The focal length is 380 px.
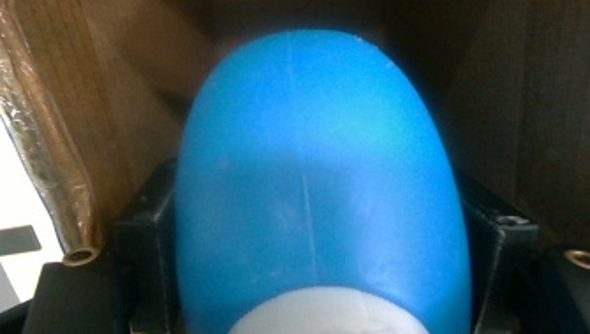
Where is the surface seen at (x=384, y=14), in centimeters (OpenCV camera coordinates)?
(4.5, -7.8, 19.9)

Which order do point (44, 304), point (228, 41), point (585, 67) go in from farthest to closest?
point (228, 41), point (585, 67), point (44, 304)

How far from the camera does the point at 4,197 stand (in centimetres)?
26.1

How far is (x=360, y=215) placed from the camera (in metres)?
0.067

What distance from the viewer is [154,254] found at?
7.0cm

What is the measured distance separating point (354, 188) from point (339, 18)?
16.3 cm

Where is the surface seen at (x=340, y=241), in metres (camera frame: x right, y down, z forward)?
(0.008, 0.013, 0.065)

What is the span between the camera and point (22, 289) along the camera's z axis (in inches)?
11.48

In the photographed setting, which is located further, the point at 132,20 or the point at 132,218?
the point at 132,20

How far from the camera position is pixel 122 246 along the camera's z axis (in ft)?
0.227

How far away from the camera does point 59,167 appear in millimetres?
63

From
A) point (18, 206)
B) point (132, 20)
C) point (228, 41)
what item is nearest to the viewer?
point (132, 20)

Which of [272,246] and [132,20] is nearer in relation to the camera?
[272,246]

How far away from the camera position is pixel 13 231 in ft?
0.890

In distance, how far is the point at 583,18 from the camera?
77 mm

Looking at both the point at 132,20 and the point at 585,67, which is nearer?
the point at 585,67

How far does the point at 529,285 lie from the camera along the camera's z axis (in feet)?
0.238

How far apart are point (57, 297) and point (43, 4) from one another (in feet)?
0.160

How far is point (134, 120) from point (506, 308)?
9.3cm

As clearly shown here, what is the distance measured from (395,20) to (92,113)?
0.500ft

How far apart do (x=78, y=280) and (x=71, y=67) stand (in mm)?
39

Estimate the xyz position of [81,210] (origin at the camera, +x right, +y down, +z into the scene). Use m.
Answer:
(-0.041, 0.008, 0.071)

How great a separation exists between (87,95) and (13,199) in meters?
0.252
